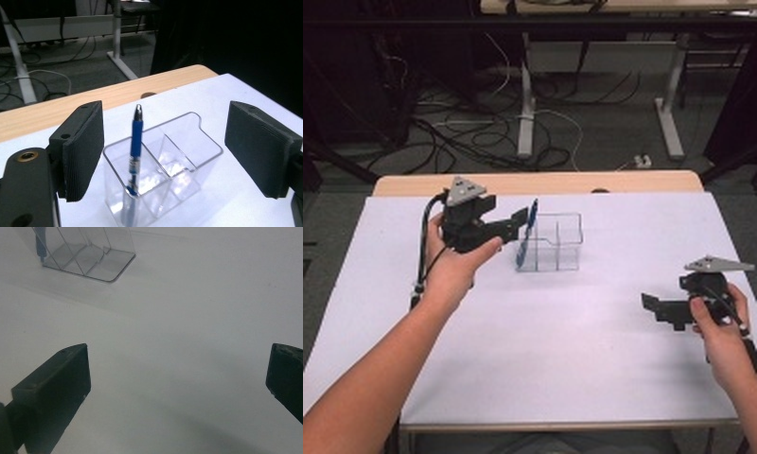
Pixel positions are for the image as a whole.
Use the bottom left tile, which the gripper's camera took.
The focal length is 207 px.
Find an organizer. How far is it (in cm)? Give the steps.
Location: (86, 251)
Edges: (35, 254), (134, 254)
Apparent size = 134 − 35 = 99 px
True size ≈ 12.7 cm
Depth = focal length × true size ÷ apparent size = 207 × 12.7 ÷ 99 = 26.6 cm
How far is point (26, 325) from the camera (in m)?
0.222
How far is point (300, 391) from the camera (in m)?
0.076
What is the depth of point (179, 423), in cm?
14.5
